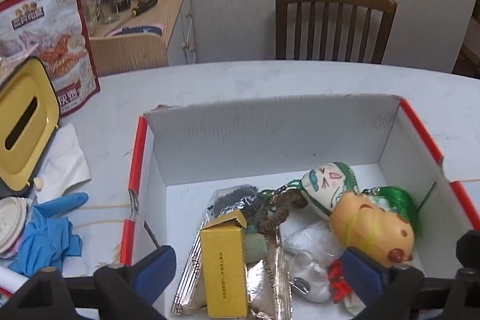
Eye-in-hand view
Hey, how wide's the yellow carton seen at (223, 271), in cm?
3.2 centimetres
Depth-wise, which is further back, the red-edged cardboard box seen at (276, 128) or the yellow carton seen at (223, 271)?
the red-edged cardboard box
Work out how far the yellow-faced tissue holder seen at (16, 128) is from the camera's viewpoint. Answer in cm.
30.1 centimetres
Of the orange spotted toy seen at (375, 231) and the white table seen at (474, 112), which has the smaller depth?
the orange spotted toy
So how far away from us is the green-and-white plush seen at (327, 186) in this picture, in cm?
28.3 centimetres
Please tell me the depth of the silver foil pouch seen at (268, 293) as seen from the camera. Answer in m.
0.252 metres
